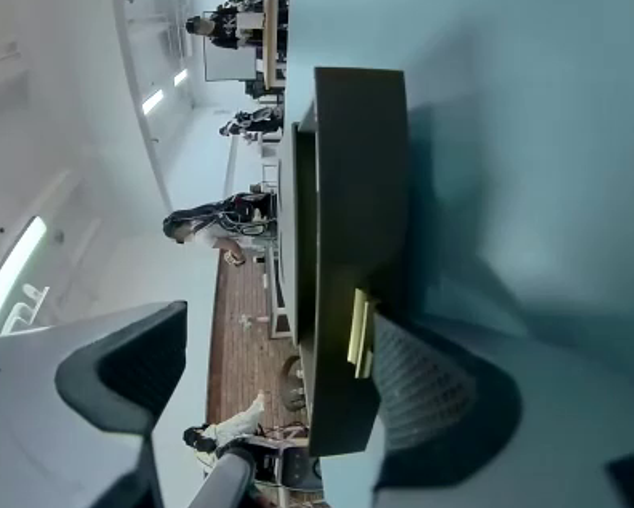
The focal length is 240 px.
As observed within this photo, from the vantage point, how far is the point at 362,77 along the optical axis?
82mm

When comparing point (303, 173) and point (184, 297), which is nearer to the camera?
point (303, 173)

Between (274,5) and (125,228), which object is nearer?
(274,5)

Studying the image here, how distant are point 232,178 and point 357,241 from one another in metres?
4.665

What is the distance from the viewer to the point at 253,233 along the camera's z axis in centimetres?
159.5

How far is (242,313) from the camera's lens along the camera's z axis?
9.917ft

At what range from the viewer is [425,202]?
12.5 cm

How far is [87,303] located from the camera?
2.396 metres

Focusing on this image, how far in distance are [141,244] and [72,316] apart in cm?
142.9

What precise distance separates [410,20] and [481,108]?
0.072m

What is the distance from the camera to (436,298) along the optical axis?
0.124 m

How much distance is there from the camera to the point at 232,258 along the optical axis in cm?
180.9

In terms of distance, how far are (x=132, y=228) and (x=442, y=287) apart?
4.054 m

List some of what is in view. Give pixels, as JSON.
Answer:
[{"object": "brass handle", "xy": [362, 330]}]

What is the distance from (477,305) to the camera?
9.8 cm

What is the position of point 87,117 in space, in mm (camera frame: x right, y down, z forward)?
(-2436, -1337, 1586)

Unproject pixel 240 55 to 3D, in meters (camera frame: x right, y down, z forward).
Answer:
(-1.087, -3.014, 2.773)

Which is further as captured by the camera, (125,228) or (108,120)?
(125,228)
